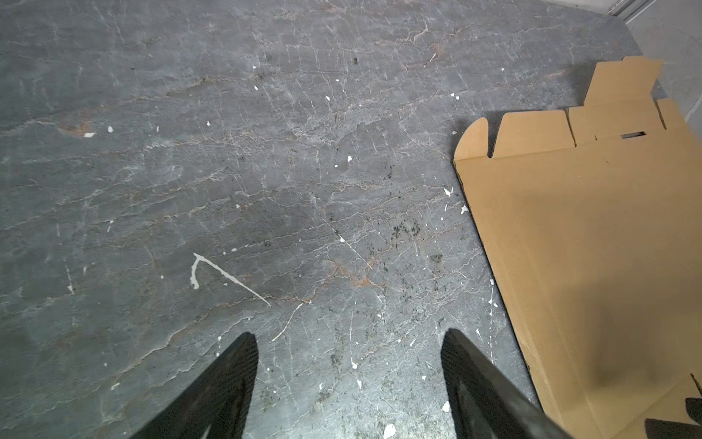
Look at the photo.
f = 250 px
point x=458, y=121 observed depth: 30.0 cm
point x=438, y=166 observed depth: 27.3 cm
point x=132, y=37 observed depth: 23.1 cm
